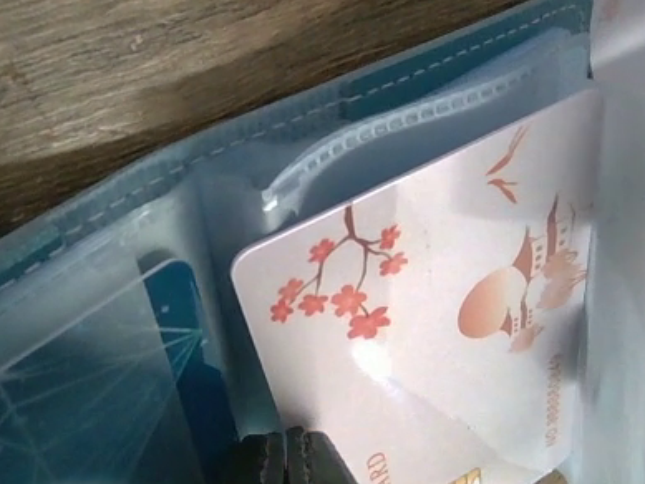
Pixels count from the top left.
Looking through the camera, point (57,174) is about 7.0cm away.
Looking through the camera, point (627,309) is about 10.2cm away.
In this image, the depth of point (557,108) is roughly 8.6cm.
